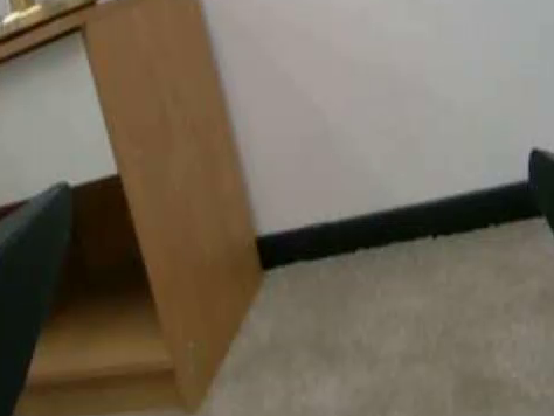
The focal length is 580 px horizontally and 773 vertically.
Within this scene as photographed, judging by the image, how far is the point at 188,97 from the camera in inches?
35.39

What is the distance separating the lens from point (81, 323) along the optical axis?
0.985 meters

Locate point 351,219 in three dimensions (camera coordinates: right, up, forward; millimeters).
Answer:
(128, -13, 1019)

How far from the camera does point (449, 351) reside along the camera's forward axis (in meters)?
0.747

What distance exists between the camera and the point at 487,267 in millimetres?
862

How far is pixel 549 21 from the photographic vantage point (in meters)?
0.836

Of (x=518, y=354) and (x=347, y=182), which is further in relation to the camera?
(x=347, y=182)

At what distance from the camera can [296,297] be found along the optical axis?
97.6 centimetres

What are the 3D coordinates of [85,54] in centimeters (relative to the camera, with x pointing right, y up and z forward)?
(-23.8, 14.3, 69.8)

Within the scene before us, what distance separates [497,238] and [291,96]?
369mm

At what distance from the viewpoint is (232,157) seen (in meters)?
1.008

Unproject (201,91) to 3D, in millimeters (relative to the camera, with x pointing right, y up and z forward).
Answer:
(-124, 143, 936)

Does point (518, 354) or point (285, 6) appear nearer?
point (518, 354)

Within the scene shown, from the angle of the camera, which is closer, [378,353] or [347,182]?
[378,353]

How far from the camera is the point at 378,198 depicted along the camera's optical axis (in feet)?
3.260

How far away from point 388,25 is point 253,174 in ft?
1.036

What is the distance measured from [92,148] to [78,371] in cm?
27.8

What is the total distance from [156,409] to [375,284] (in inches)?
14.14

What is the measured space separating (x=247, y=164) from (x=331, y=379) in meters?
0.375

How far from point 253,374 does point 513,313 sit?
354 millimetres

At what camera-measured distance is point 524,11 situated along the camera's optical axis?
840 mm
